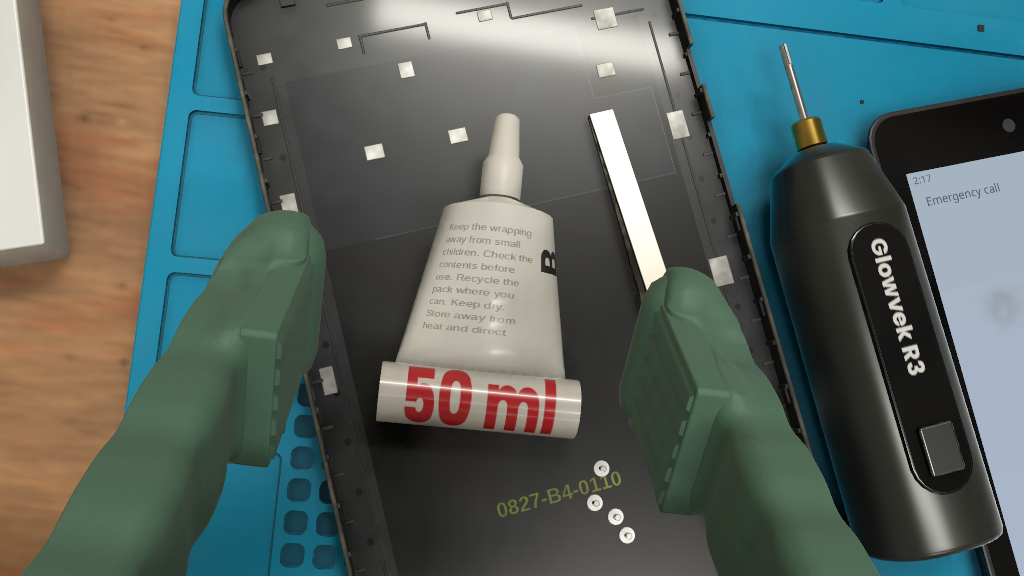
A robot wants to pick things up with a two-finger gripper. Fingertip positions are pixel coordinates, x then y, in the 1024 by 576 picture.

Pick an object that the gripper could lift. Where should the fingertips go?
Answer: [[466, 487], [500, 169]]

